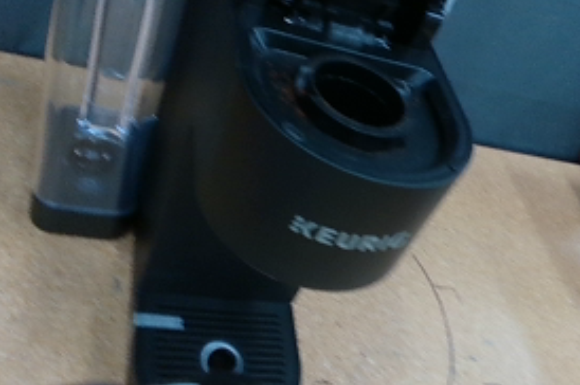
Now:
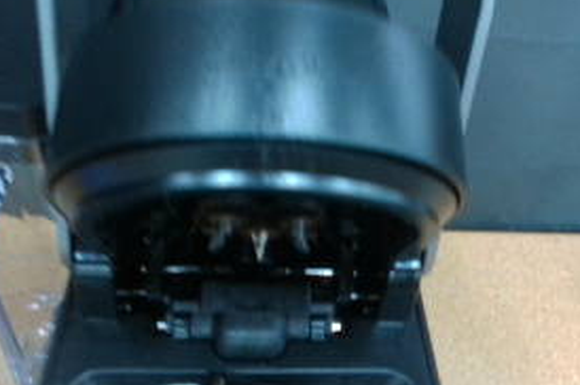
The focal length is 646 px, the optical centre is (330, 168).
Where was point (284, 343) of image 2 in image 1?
[362, 46]
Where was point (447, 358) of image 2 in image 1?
hidden
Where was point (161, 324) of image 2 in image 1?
[287, 19]
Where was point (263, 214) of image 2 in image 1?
out of view
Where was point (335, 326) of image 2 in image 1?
[386, 45]
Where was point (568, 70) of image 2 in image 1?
[469, 3]
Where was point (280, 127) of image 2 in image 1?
out of view
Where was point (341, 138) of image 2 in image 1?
out of view
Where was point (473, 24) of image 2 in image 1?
out of view
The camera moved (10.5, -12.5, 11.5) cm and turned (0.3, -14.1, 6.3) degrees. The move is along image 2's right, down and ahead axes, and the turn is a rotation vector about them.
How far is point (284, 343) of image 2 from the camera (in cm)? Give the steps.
Match in image 1: (362, 46)
Lens distortion: small
Corrected for the turn = (362, 46) rotated by (-0.3, 14.1, -6.3) degrees = (512, 33)
Parallax in y = 33 − 343 = -310 px
Pixels from centre = 33 − 168 = -135 px
Depth = (focal length × move down − pixels from centre × move ahead) ÷ parallax = (646 × (-12.5) − (-135) × 11.5) ÷ (-310) = (-8075 − (-1552.5)) ÷ (-310) = -6522.5 ÷ (-310) = 21.0 cm
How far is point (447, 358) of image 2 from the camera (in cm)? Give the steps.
Match in image 1: hidden, so can't triangulate
Depth by eye ≈ 52.5 cm
